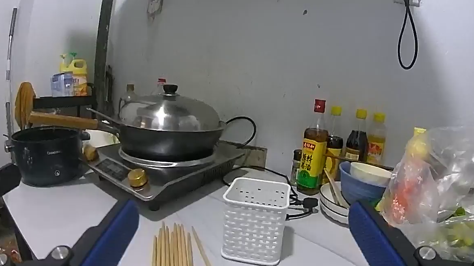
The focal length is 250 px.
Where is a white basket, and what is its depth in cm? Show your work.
Pixel: (257, 204)
Edges: (224, 217), (284, 225)
Size in pixels = √((284 - 224)² + (225 - 217)²) = 61 px
Real size ≈ 9.1 cm
Depth = focal length · real size / size in pixels = 250 · 9.1 / 61 = 37.3 cm
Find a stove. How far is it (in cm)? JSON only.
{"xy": [169, 179], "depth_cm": 50.2}
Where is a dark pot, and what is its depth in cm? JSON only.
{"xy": [45, 153], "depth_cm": 48.8}
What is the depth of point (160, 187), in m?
0.467
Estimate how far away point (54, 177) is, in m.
0.514
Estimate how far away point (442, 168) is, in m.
0.284
